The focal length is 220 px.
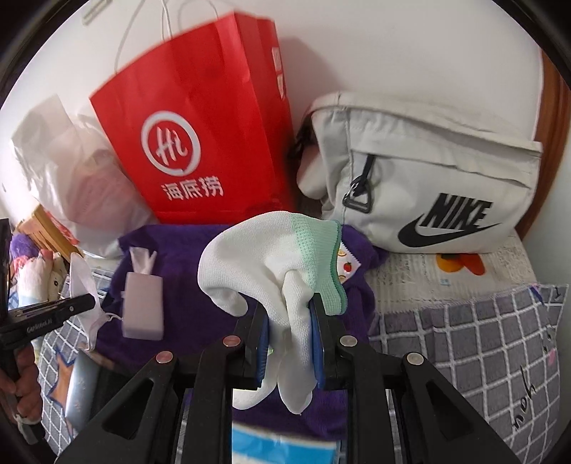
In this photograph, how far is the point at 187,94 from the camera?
15.9cm

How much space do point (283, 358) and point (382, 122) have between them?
20.5 cm

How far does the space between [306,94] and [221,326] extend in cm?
31.5

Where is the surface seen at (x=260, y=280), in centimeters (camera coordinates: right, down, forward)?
(-1.5, 1.9, 11.2)

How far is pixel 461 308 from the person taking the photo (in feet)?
0.62

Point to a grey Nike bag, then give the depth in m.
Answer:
(428,186), 0.182 m

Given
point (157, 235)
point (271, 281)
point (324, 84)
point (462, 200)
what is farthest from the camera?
point (157, 235)

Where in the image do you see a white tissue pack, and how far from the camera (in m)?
(143,307), 0.203 m

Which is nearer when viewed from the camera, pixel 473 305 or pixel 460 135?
pixel 460 135

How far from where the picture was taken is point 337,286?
0.14 m

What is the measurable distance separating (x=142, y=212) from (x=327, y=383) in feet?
1.26

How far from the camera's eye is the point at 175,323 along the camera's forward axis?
0.22 metres

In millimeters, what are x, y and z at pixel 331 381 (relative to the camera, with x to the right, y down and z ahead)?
(14, 47, 63)

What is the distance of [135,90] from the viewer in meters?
0.15

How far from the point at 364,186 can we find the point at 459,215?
0.372ft

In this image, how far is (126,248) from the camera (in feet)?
0.92

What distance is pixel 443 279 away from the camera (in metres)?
0.22

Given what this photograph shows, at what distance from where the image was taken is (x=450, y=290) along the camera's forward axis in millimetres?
207

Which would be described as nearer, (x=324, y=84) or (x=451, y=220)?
(x=451, y=220)

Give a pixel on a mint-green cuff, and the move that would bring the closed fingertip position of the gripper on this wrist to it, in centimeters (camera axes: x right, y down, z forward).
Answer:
[323,257], offset (1.9, -2.8, 0.1)

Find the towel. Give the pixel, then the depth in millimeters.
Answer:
[189,286], 260 millimeters
